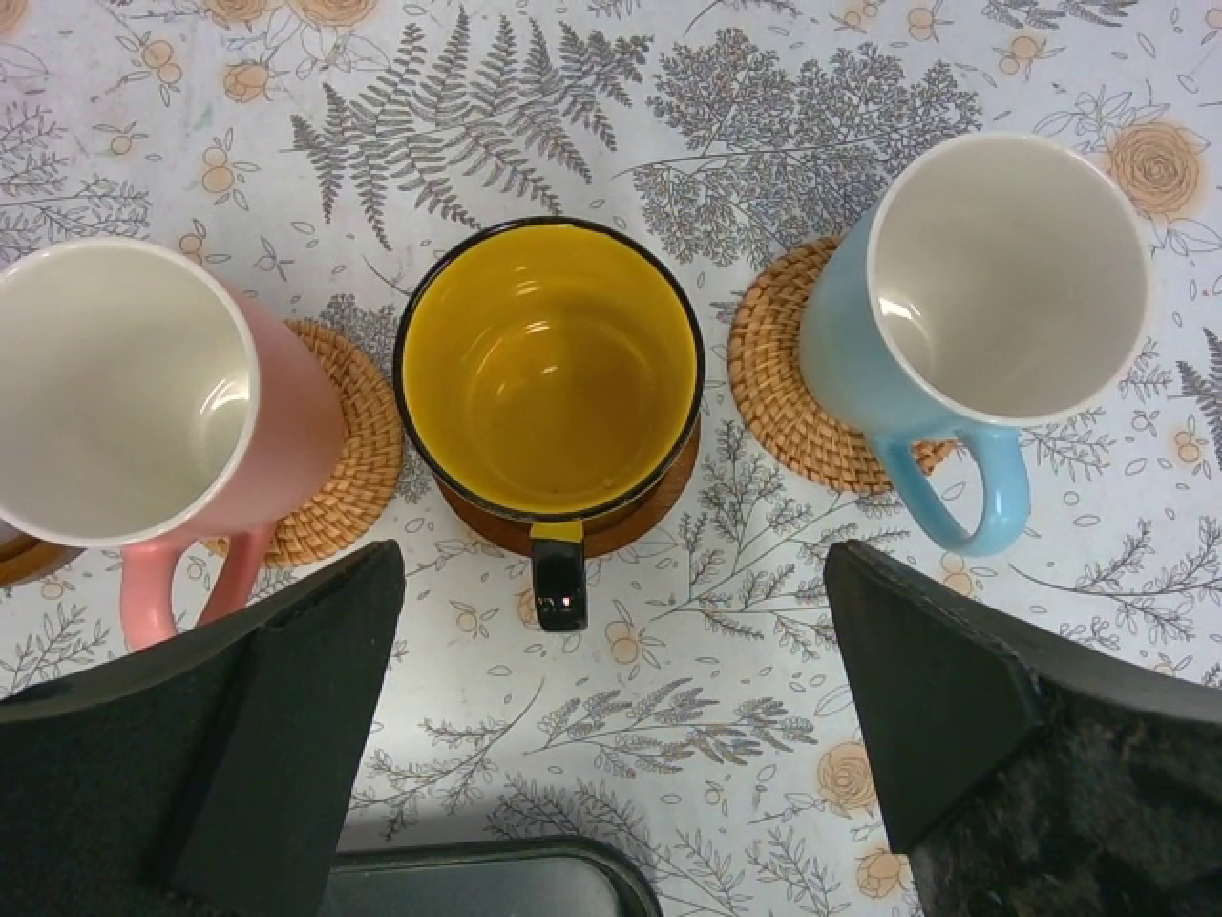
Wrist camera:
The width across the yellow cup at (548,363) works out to 8.7 centimetres.
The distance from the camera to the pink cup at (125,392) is 24.6 centimetres.
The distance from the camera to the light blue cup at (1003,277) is 25.0 centimetres.
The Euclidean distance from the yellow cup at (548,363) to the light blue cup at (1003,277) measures 16.6 centimetres.
